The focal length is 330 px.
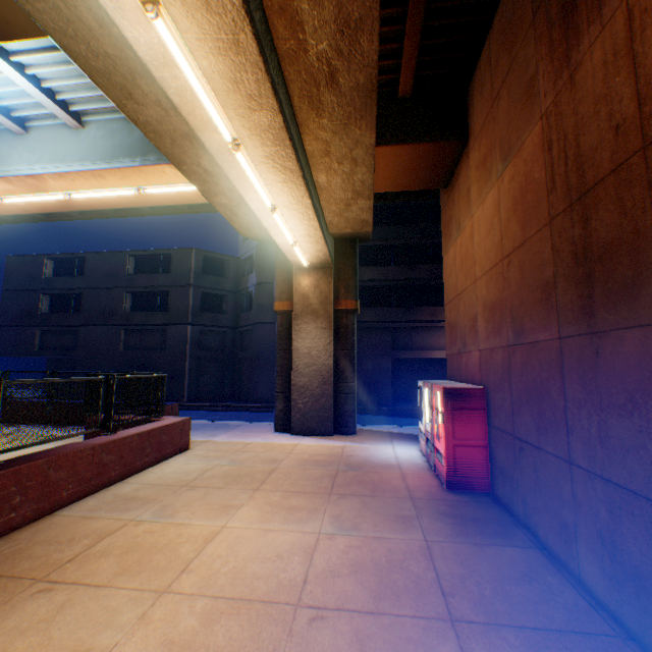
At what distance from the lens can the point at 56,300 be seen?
27.3 meters

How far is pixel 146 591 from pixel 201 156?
729 cm

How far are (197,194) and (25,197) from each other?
17.8ft

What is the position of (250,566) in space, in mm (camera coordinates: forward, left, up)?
(3984, 928, -2945)

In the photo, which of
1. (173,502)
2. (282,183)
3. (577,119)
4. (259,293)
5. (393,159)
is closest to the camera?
(577,119)

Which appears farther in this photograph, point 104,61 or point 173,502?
point 173,502

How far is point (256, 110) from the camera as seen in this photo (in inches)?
190

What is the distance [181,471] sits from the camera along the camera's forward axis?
7.59 metres

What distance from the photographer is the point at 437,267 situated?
22.9 metres

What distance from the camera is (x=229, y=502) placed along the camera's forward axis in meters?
5.85

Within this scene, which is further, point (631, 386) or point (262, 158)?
point (262, 158)

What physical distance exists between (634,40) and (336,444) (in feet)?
32.6

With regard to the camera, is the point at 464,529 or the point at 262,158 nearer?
the point at 464,529

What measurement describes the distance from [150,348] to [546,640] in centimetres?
2718

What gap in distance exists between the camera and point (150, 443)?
7855 millimetres

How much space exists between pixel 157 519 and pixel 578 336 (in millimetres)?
6479

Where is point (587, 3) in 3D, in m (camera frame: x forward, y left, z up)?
(3.48, -2.79, 3.45)

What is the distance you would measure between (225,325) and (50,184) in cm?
1744

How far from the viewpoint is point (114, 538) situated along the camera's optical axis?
4.62 metres

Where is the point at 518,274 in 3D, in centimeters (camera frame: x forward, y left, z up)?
(514, -303, 81)

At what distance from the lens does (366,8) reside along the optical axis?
402 cm

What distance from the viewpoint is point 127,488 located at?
21.3 ft

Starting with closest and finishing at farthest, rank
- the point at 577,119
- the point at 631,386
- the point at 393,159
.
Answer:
the point at 631,386
the point at 577,119
the point at 393,159
